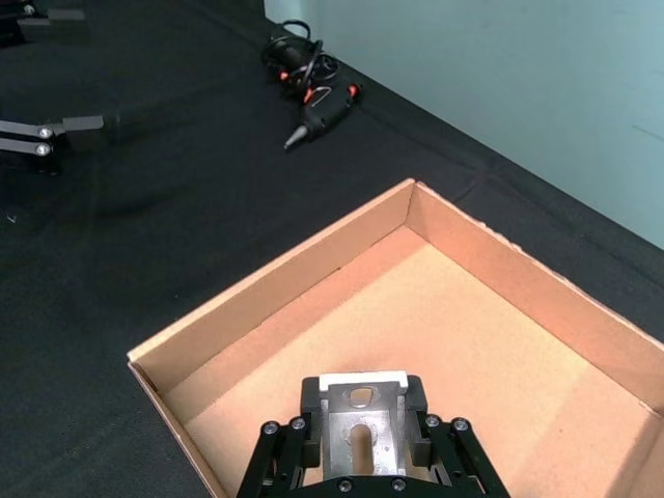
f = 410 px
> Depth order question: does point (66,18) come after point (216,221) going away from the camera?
no
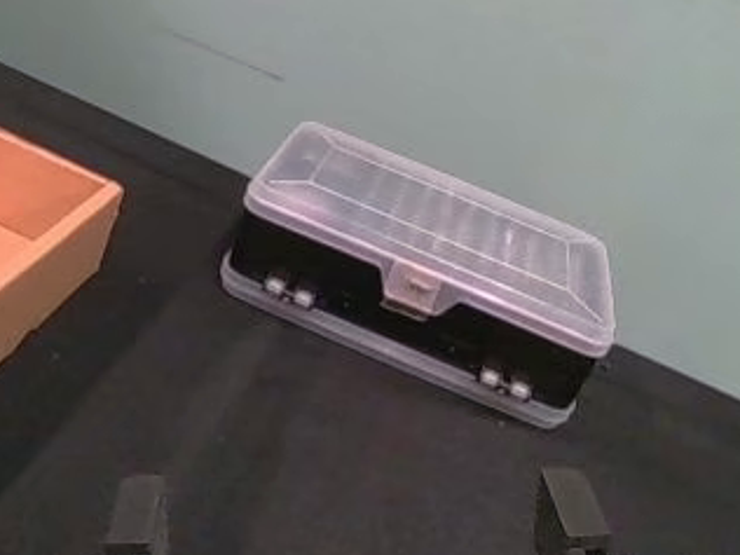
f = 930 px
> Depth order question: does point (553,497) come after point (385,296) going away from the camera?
no
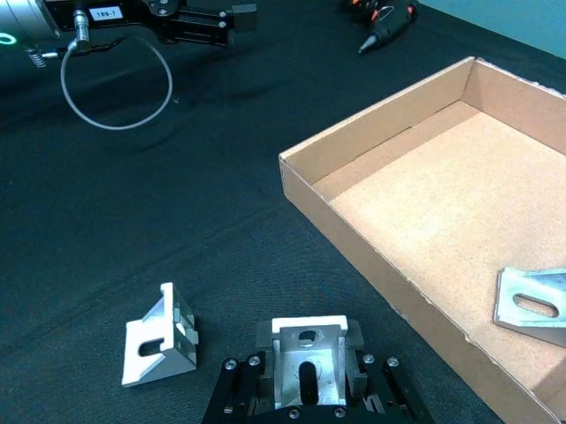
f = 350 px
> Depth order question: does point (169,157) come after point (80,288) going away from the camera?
yes
